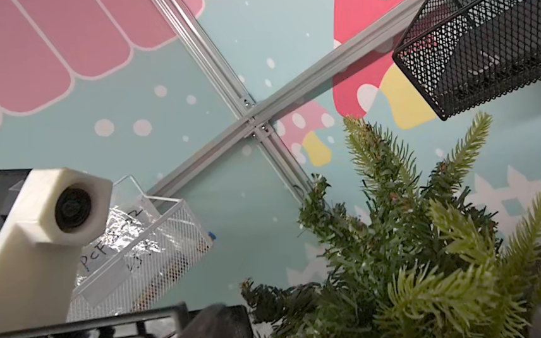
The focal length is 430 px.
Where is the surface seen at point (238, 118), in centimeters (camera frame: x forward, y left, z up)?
(90.0, 5.6, 10.1)

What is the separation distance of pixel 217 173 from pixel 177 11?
0.30 metres

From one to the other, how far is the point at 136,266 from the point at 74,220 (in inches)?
16.30

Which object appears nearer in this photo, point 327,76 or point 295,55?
point 327,76

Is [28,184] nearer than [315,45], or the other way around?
[28,184]

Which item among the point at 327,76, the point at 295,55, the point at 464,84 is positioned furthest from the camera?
the point at 295,55

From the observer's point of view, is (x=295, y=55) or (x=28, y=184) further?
(x=295, y=55)

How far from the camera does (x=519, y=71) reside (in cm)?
30.1

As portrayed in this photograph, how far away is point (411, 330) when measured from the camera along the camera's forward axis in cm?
17.1

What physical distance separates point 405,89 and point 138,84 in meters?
0.48

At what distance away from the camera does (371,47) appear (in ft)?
1.87

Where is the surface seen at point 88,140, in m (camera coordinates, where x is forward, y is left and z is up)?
(0.785, 0.277, 0.053)

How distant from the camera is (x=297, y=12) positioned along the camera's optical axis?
68.1cm

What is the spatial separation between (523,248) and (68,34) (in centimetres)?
79.7

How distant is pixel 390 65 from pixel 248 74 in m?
0.33

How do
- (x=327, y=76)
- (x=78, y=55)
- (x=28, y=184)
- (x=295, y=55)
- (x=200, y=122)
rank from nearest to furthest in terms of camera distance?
(x=28, y=184)
(x=327, y=76)
(x=295, y=55)
(x=78, y=55)
(x=200, y=122)

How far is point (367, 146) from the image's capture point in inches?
8.60

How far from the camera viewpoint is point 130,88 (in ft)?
2.71

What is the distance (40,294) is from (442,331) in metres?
0.18

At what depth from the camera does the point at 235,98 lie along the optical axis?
88.8 centimetres

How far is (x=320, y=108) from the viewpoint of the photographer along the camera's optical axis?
77.5 centimetres

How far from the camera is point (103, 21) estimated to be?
2.691 ft

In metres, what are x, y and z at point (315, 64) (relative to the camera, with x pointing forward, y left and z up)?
(0.685, -0.074, 0.161)
